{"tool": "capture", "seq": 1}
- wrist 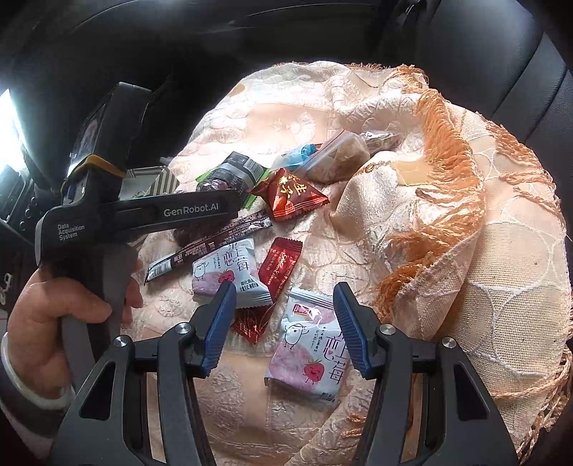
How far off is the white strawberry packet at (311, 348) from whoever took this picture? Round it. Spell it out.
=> Thirteen centimetres.
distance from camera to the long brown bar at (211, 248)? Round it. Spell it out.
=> Nineteen centimetres.
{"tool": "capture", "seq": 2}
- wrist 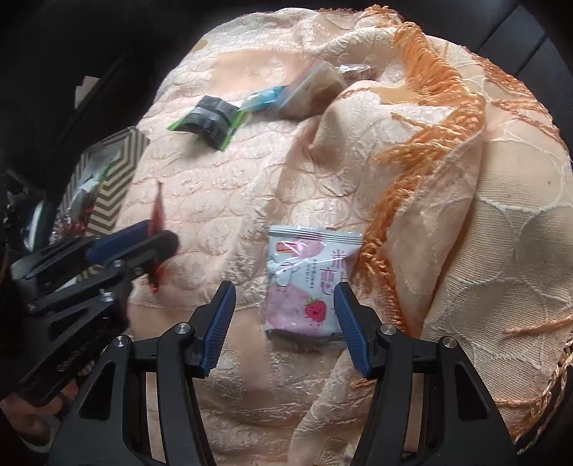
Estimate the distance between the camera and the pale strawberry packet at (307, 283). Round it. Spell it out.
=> Thirteen centimetres.
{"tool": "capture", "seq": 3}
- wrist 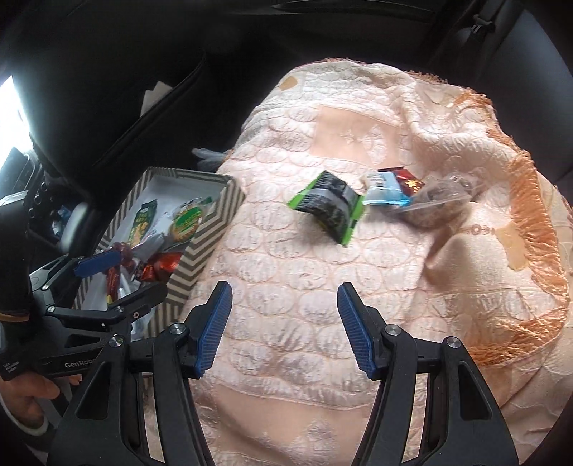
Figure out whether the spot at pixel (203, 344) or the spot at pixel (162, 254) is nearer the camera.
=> The spot at pixel (203, 344).
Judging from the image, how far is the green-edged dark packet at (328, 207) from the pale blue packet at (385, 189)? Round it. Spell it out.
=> Seven centimetres.
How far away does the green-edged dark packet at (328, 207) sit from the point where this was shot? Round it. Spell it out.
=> Nineteen centimetres.
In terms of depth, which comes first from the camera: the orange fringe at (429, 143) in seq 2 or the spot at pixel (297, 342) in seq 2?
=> The orange fringe at (429, 143) in seq 2.
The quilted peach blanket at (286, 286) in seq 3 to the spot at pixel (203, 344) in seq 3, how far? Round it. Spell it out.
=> Twelve centimetres.
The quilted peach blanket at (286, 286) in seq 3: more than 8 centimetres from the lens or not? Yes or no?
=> Yes.
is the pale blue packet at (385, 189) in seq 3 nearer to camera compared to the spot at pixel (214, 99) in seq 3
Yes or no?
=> Yes.
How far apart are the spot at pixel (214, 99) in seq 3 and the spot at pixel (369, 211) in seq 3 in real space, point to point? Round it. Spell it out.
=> Fifty-three centimetres.
